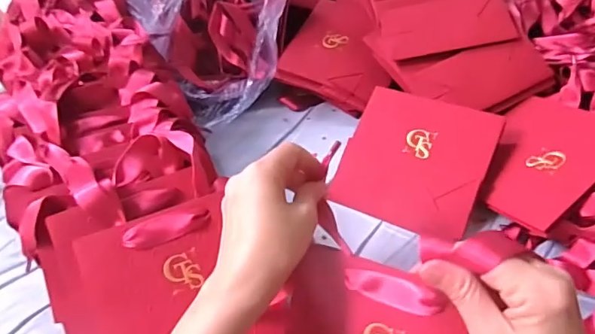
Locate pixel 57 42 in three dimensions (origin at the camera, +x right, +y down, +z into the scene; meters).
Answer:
(-0.289, -0.150, 0.577)

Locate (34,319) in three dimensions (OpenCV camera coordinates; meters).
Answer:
(-0.233, 0.135, 0.423)

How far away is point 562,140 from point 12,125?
527 mm

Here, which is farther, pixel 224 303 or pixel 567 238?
pixel 567 238

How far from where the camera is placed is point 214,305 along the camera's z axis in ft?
0.923

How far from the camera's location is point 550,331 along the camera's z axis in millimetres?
241

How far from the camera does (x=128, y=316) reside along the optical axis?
1.214 ft

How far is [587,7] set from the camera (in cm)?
57.9

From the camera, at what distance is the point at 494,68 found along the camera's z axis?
1.736 feet

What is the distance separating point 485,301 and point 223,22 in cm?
45.4

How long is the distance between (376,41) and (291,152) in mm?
275

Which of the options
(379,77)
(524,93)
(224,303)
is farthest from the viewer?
(379,77)

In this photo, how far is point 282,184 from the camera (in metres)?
0.325

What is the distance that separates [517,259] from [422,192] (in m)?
0.205

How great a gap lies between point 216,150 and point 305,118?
12.7 cm

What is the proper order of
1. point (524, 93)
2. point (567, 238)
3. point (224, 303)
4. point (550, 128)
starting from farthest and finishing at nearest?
point (524, 93)
point (550, 128)
point (567, 238)
point (224, 303)

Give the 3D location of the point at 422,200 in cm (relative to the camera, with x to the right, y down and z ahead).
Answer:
(12.1, 3.2, 46.2)

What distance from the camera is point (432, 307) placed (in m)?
0.285

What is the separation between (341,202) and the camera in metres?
0.486

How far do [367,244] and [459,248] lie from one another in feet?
0.620

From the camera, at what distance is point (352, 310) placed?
12.46 inches

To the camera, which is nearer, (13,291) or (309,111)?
(13,291)

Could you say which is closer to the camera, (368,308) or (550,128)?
(368,308)
